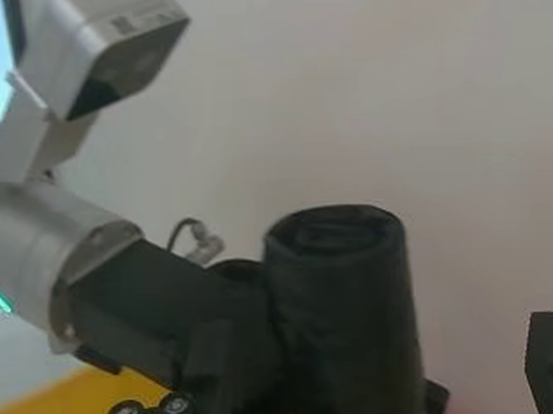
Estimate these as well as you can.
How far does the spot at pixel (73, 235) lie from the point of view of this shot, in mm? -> Maybe 294mm.
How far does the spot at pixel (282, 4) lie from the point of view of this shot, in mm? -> Maybe 507mm.
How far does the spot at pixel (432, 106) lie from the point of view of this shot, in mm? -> Maybe 419mm.
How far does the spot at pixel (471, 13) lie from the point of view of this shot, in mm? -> Maybe 379mm.
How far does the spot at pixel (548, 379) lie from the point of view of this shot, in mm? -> Maybe 151mm.
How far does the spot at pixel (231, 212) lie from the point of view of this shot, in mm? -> Maybe 644mm.
